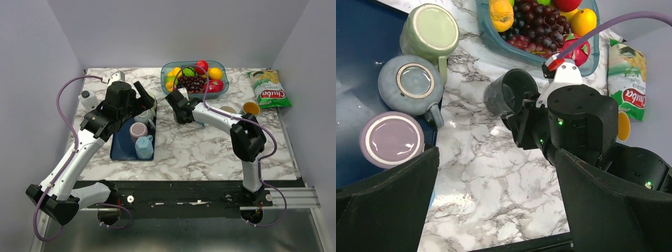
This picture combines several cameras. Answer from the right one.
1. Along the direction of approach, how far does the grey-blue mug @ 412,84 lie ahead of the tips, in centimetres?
about 16.6cm
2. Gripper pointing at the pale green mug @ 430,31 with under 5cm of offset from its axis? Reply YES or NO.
NO
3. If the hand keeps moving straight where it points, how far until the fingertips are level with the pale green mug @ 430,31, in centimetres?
about 24.0cm
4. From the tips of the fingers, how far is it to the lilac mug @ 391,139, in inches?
about 8.3in
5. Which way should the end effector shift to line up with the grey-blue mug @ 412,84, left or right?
left
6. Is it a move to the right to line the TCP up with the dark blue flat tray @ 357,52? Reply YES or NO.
NO
